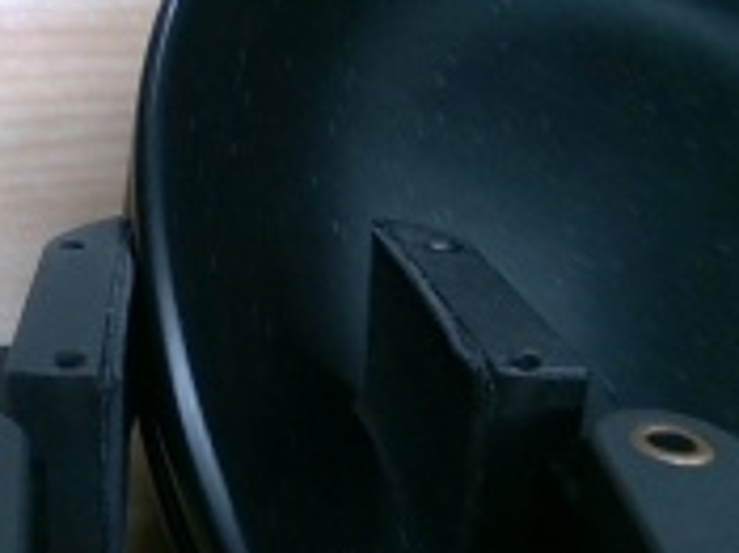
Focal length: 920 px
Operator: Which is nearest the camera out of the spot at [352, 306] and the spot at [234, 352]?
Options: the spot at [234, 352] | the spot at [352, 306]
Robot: the spot at [234, 352]
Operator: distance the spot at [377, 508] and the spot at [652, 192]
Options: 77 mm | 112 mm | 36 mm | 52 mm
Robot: 112 mm
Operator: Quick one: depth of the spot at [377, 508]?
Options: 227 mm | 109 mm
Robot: 109 mm
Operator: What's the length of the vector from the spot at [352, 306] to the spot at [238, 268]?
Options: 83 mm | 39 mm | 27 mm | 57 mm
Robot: 27 mm
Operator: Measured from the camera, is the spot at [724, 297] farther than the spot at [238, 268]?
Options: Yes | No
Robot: Yes
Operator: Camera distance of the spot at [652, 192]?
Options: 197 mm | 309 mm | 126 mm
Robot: 197 mm
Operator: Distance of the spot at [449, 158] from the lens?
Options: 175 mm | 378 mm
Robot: 175 mm
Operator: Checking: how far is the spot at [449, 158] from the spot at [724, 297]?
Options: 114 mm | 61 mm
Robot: 61 mm
